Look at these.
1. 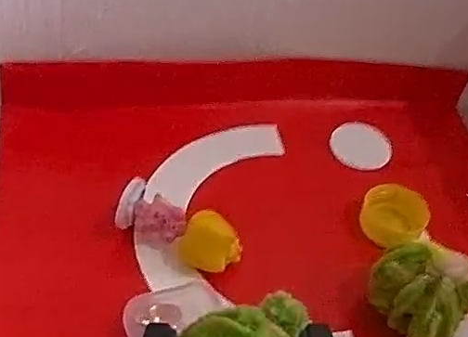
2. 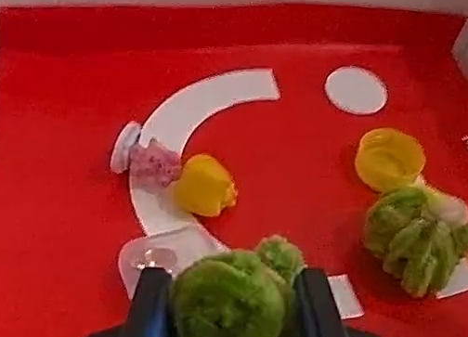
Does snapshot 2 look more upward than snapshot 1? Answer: no
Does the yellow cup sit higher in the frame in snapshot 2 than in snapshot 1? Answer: yes
